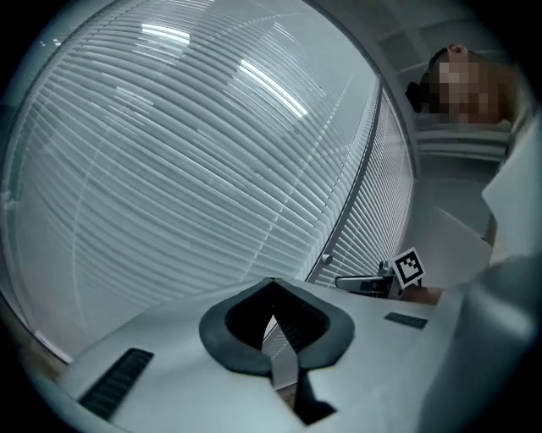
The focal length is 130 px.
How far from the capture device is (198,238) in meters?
0.215

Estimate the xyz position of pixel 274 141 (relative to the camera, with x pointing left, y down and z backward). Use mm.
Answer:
(-5, -161, -247)

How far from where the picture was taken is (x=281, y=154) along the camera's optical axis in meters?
0.260

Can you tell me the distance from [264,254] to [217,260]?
0.339ft

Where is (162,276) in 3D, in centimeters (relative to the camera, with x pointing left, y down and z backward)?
(21.6, 11.6, -19.1)

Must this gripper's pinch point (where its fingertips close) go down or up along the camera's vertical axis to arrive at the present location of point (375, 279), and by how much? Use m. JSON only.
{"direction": "down", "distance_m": 0.081}

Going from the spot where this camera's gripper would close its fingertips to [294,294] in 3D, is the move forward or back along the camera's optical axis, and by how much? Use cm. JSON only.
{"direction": "back", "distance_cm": 3.5}

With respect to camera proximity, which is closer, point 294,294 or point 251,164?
point 294,294

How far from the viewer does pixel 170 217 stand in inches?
7.42

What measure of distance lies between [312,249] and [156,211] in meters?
0.368

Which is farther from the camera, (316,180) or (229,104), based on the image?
(316,180)

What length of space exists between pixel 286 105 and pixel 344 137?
0.217 m

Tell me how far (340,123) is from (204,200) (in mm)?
445

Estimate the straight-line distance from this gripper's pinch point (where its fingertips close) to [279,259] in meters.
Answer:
0.197

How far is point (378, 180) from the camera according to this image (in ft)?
1.556

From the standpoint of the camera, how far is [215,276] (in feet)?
0.787

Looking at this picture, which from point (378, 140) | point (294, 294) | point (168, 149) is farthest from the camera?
point (378, 140)

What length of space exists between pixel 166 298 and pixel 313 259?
36.8 centimetres

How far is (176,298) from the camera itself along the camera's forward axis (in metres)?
0.207

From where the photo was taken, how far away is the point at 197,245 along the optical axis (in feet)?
0.711

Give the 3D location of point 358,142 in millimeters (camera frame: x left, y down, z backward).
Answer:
(-304, -264, -361)

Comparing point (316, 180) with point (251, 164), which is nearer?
point (251, 164)

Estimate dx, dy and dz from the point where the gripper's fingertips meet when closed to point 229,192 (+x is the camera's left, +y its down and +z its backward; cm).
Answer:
(8.7, -9.9, -11.8)

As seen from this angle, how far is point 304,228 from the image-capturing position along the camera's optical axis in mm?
319

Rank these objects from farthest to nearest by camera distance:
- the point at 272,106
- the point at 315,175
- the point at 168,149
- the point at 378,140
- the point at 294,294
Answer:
the point at 378,140, the point at 315,175, the point at 272,106, the point at 168,149, the point at 294,294

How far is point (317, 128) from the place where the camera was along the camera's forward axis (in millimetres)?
287

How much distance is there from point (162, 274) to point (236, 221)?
18.6 centimetres
